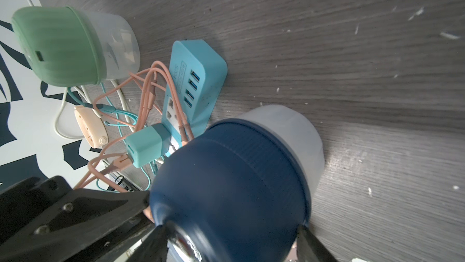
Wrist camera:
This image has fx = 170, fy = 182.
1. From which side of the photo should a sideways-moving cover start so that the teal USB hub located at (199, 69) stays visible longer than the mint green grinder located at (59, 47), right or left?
left
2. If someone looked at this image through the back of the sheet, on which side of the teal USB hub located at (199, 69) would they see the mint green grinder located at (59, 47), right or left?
right
